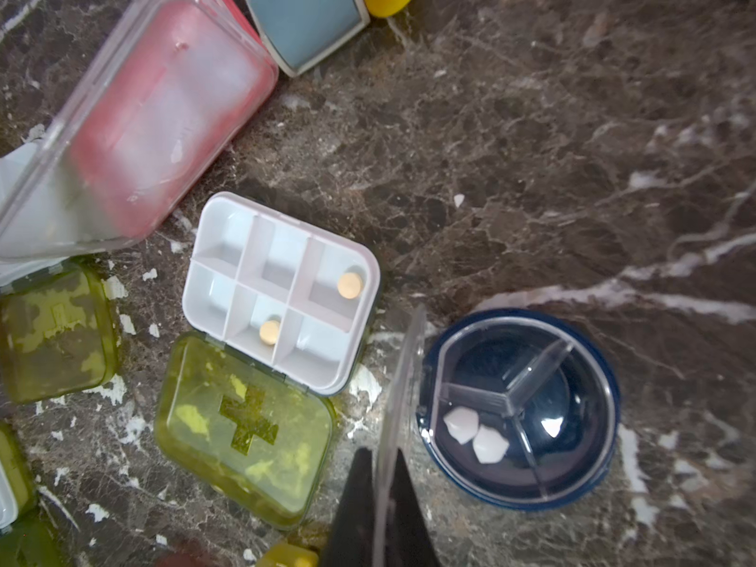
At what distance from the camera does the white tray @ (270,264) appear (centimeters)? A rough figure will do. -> 15 cm.
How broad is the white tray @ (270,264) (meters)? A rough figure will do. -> Best guess: 0.09 m.
